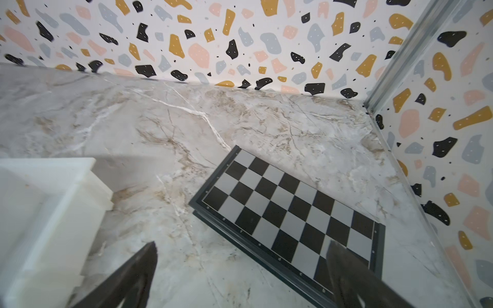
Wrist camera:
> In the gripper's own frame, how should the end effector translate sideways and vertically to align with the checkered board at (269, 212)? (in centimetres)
Right: 3.5 cm and down: 8.9 cm.
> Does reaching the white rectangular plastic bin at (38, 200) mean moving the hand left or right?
Left.
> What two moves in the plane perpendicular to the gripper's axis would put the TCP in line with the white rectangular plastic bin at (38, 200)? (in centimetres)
Left: 31.2 cm and down: 8.9 cm.
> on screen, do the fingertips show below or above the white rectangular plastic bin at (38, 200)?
Below.
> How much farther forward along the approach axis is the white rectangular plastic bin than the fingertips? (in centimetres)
13.8 cm.
